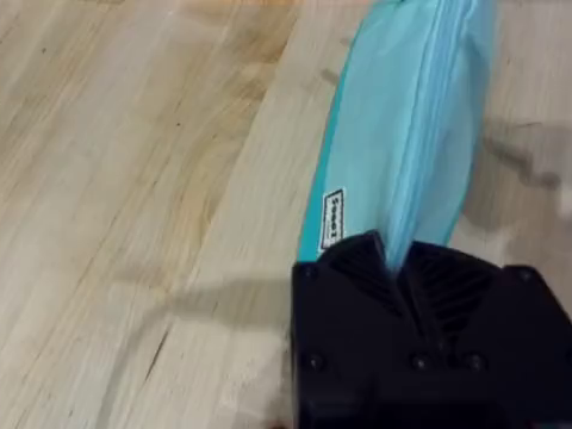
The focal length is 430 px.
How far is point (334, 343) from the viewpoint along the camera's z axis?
0.13 meters

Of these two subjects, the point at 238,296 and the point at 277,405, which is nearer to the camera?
the point at 277,405

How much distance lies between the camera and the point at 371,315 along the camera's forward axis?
13.9 cm

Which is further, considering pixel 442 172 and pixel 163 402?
pixel 163 402

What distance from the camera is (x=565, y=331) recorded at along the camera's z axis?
0.12 metres

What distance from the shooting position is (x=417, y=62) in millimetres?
207

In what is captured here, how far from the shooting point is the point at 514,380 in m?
0.11

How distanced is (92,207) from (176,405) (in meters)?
0.14

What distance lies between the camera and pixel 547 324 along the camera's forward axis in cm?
12.6

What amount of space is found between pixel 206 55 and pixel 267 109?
0.221 feet

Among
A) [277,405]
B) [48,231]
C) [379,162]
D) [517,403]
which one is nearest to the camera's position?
[517,403]

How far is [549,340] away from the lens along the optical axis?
0.12 meters

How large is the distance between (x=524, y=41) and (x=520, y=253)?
164mm

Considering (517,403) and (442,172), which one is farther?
(442,172)

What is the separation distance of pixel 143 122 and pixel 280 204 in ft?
0.39

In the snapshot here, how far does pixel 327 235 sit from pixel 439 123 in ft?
0.24

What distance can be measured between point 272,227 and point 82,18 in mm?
235

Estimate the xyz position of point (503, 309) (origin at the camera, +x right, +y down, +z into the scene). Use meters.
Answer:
(0.067, 0.029, 0.134)

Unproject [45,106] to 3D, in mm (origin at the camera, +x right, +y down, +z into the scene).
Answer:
(-177, -80, 320)

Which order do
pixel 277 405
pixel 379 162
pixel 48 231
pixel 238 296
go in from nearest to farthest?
pixel 379 162 < pixel 277 405 < pixel 238 296 < pixel 48 231

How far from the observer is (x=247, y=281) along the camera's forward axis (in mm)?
269

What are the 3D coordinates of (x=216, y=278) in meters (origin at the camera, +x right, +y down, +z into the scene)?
(-0.044, 0.040, 0.270)

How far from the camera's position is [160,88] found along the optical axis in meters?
0.32
